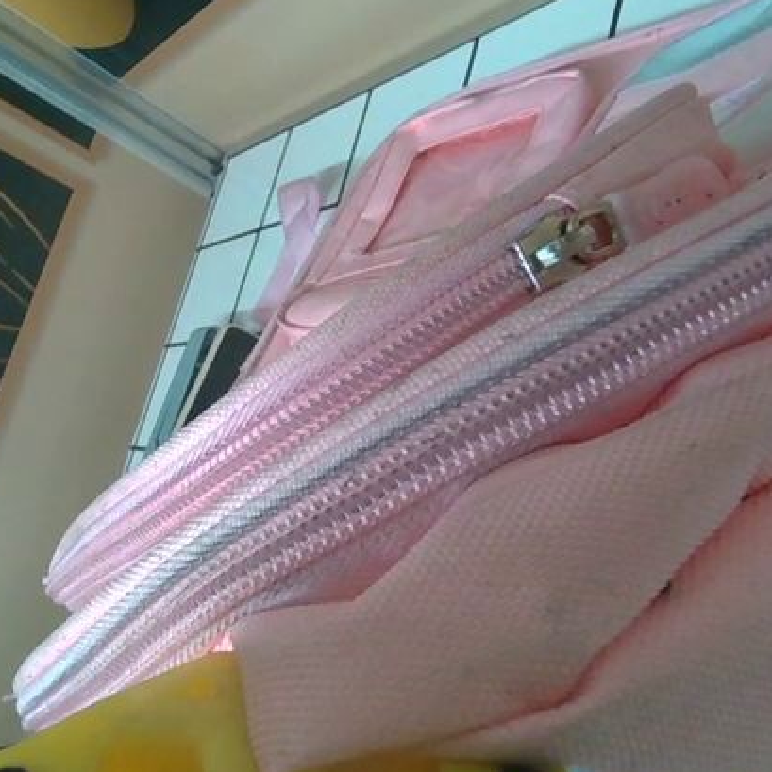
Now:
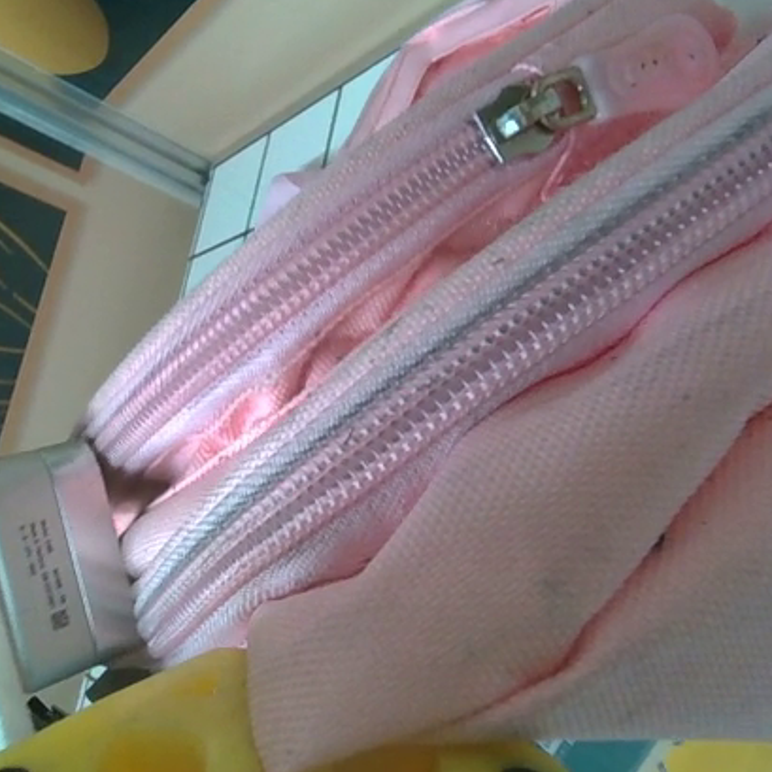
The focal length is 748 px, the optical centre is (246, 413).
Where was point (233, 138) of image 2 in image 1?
[251, 130]
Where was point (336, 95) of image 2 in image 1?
[366, 98]
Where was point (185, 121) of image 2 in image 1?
[203, 108]
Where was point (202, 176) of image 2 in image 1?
[215, 166]
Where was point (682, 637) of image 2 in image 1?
moved
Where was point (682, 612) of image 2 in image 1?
moved
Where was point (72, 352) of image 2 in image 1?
[68, 334]
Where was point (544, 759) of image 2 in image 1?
on the gripper
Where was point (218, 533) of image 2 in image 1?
moved
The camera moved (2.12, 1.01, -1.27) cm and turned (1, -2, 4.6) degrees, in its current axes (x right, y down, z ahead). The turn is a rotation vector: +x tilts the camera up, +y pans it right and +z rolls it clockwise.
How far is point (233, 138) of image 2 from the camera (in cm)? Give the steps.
In image 1: (251, 130)
Lens distortion: small
With the camera's turn undone = (251, 130) rotated by (-1, 2, -4.6) degrees = (255, 144)
Shift in x = 255 - 233 = 22 px
Pixels from centre = 255 - 246 = 9 px
Depth = (focal length × move right - pixels from centre × move ahead) / shift = (748 × 2.12 - 9 × (-1.27)) / 22 = (1585.76 - (-11.43)) / 22 = 1597.19 / 22 = 72.6 cm
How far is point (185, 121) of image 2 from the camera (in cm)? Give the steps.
In image 1: (203, 108)
Lens distortion: small
With the camera's turn undone = (203, 108) rotated by (-1, 2, -4.6) degrees = (206, 127)
Shift in x = 206 - 185 = 21 px
Pixels from centre = 206 - 246 = -40 px
Depth = (focal length × move right - pixels from centre × move ahead) / shift = (748 × 2.12 - (-40) × (-1.27)) / 21 = (1585.76 - 50.8) / 21 = 1534.96 / 21 = 73.1 cm
